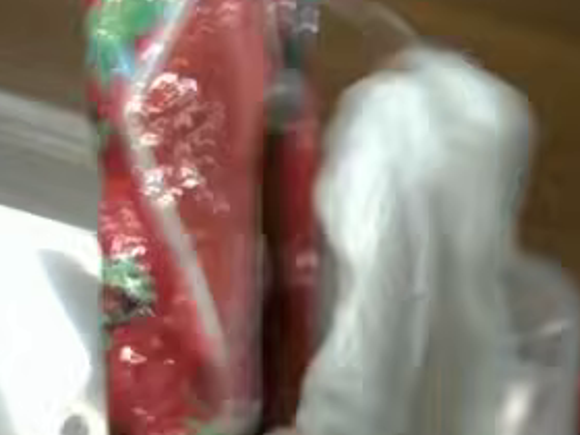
the point at column 77, row 46 camera depth - 0.328 m
distance from camera to the point at column 77, row 143 - 0.312 m
measured distance the point at column 15, row 94 to the point at column 444, row 1 - 0.212 m
the point at column 77, row 46 → the point at column 46, row 199 length - 0.078 m
farther item, the point at column 32, row 357 vs the point at column 444, row 1 - the point at column 444, row 1
depth to the point at column 46, row 199 - 0.303 m
